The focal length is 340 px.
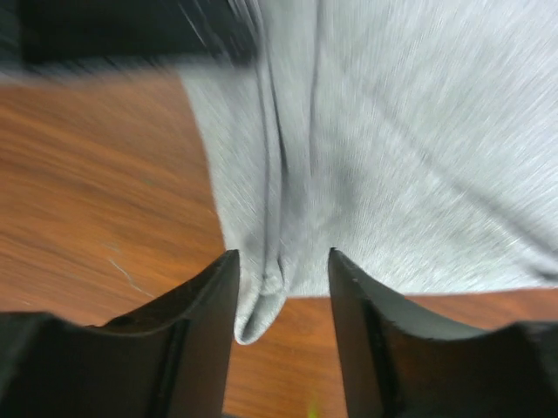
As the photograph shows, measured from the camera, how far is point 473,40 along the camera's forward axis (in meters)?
0.134

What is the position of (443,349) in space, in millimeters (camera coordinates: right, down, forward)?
(21, 18, 46)

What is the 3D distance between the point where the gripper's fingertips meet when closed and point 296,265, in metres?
0.064

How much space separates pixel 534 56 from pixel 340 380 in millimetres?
274

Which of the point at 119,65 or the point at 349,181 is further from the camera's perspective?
the point at 349,181

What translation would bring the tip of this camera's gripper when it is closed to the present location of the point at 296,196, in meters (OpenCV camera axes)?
(0.007, -0.027, 0.032)

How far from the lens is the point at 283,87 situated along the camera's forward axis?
14.7cm

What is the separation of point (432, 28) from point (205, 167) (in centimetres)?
11.6

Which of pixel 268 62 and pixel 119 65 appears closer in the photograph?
pixel 119 65

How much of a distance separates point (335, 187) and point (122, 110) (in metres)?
0.108

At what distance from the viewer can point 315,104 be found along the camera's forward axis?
0.497 ft

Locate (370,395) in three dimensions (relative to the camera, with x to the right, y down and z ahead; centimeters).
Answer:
(1.9, 4.1, 7.7)

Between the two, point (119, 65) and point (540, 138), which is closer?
point (119, 65)

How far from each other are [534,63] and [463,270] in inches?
4.86

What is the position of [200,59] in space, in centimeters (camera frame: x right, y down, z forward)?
(-2.8, -5.0, 11.1)

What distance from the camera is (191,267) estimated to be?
217mm

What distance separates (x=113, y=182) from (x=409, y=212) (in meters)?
0.158

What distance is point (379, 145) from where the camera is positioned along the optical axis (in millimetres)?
163

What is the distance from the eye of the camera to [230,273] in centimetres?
12.6

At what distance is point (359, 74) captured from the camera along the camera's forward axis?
0.143 m

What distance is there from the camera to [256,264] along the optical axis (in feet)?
0.687

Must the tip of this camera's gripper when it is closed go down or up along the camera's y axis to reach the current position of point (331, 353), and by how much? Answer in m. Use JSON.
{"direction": "down", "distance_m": 0.095}

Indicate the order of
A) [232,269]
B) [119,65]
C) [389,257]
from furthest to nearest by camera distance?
1. [389,257]
2. [232,269]
3. [119,65]

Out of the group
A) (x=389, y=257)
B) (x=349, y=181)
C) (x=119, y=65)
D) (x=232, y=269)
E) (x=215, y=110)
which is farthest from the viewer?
(x=389, y=257)

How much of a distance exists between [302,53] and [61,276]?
207mm

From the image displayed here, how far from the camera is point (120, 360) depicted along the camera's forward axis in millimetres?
49

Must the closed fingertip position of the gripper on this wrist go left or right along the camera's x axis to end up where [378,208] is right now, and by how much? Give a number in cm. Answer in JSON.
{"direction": "right", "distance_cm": 5.2}
